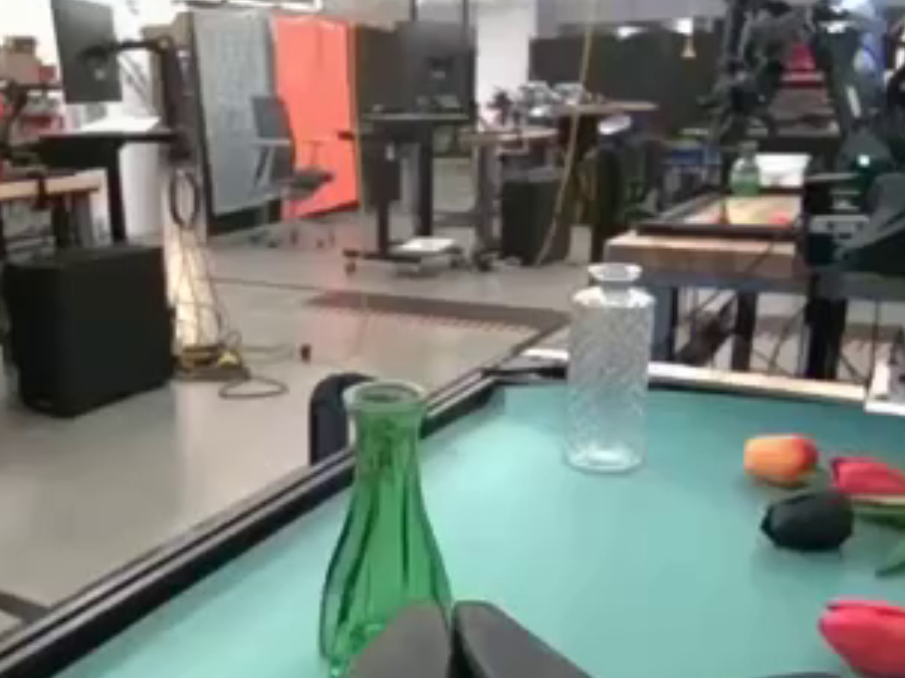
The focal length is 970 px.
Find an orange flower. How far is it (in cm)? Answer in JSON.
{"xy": [784, 458], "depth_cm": 61.2}
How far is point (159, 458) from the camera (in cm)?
323.1
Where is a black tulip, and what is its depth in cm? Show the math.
Pixel: (810, 521)
Edge pixels: (763, 521), (852, 521)
Size in the image = 852 - 763 = 89 px
Actual size ≈ 4.7 cm
Depth = focal length × actual size / size in the image = 970 × 4.7 / 89 = 51.2 cm
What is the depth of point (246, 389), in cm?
389.4
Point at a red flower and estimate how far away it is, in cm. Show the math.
Pixel: (882, 637)
Edge pixels: (869, 676), (883, 603)
Size in the image = √((883 - 869)² + (676 - 603)²) = 74 px
Actual size ≈ 3.2 cm
Depth = focal length × actual size / size in the image = 970 × 3.2 / 74 = 41.9 cm
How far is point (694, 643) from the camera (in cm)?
44.5
